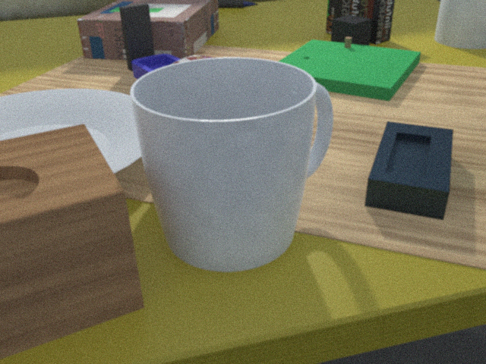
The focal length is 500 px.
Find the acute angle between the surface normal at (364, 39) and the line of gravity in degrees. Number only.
90
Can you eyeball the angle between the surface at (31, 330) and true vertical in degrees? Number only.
0
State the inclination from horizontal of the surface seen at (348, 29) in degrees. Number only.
90
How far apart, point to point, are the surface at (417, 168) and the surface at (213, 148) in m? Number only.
0.17
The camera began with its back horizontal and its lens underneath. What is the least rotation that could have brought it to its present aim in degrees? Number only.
59
